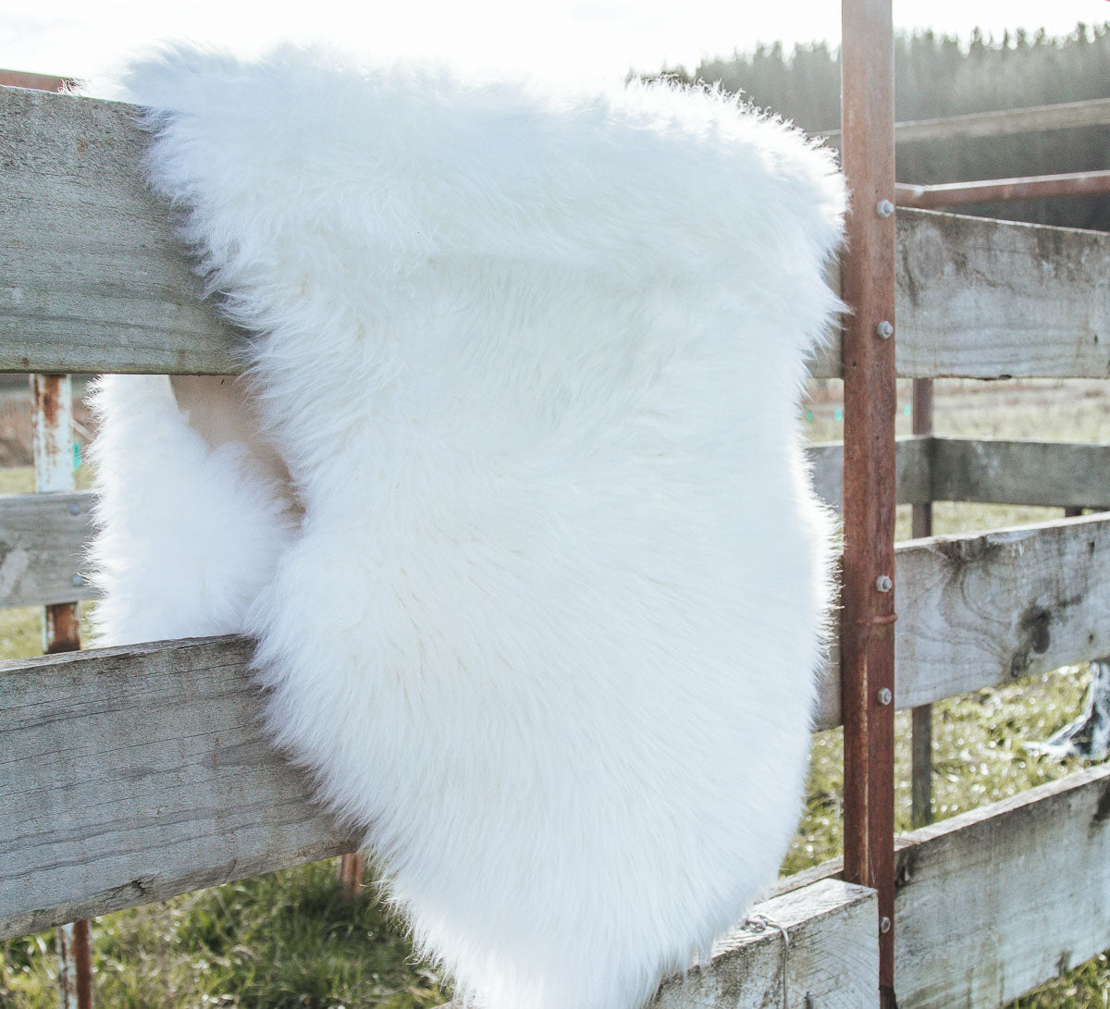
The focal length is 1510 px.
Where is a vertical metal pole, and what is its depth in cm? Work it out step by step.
Position in the image: (927, 708)
Endpoints: (920, 825), (923, 378)
Apparent span = √((923 − 920)² + (825 − 378)²) = 447 px
Real span ≈ 96.8 cm
Depth = focal length × real span ÷ apparent span = 1510 × 96.8 ÷ 447 = 327.0 cm
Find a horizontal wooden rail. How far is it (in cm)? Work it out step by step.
Position in the image: (904, 463)
Endpoints: (811, 471), (931, 469)
Apparent span = √((931 − 811)² + (471 − 469)²) = 120 px
Real span ≈ 27.5 cm
Depth = focal length × real span ÷ apparent span = 1510 × 27.5 ÷ 120 = 346.0 cm
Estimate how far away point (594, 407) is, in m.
1.809
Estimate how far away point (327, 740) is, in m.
1.782
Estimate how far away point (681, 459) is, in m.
1.831
